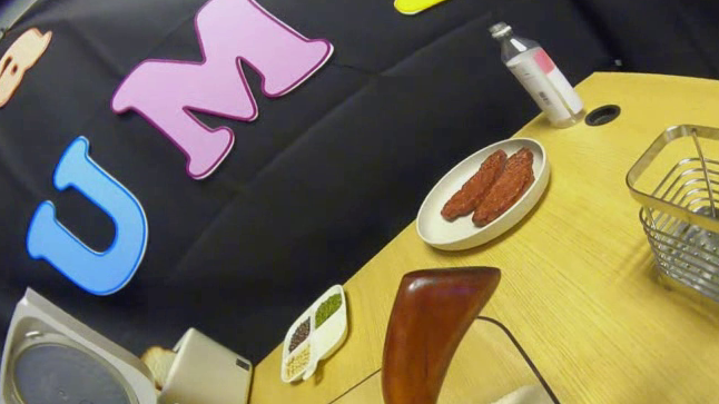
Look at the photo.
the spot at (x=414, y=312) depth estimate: 3.7 in.
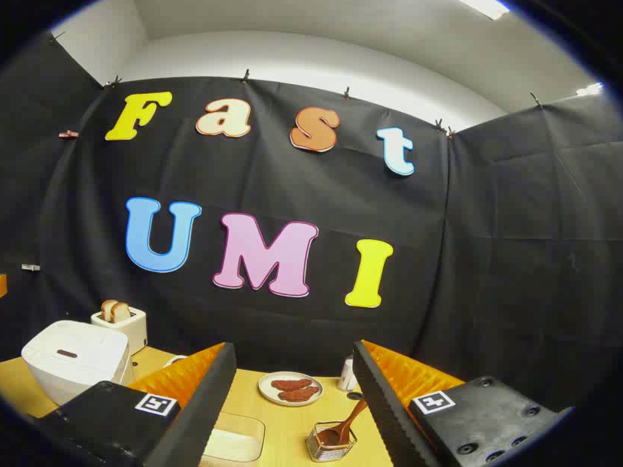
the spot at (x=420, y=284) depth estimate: 38.6 in.
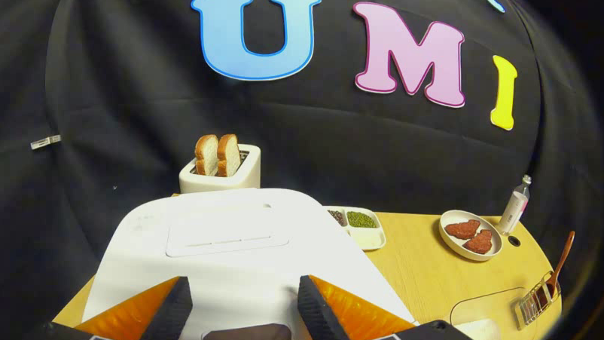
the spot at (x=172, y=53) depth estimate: 19.0 in.
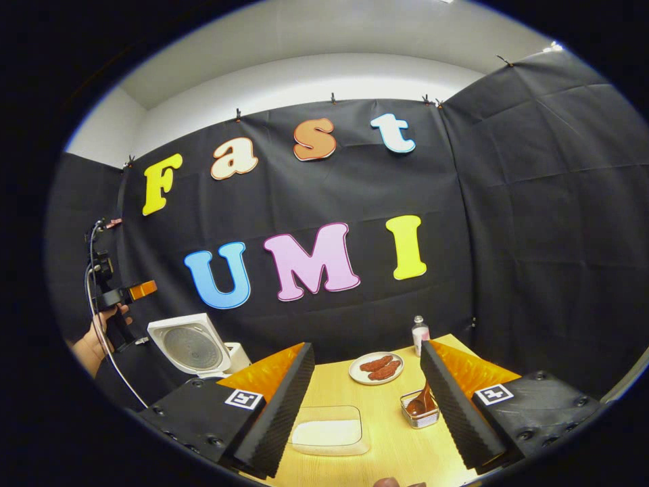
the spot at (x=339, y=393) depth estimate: 21.7 in.
